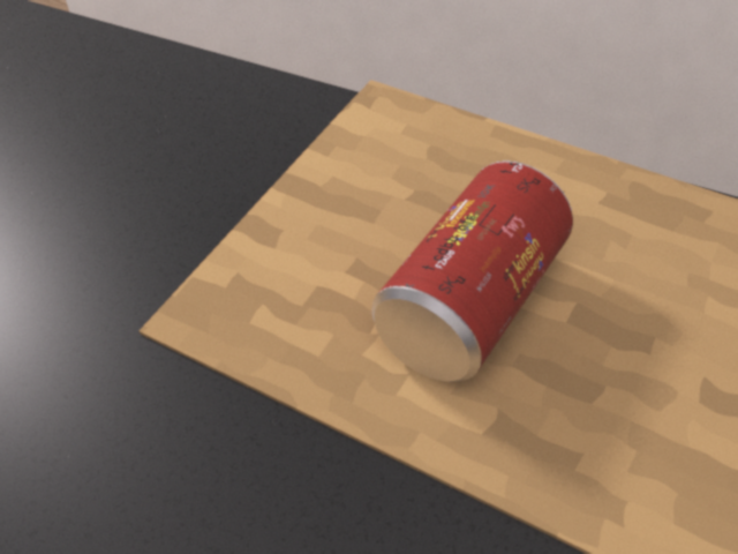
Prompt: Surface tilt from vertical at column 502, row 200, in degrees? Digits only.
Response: 90

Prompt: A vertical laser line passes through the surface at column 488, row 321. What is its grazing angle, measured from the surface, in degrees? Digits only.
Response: 30

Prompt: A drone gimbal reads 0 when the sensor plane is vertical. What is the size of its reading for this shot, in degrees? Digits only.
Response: 49

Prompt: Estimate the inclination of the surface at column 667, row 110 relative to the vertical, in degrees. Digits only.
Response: 0

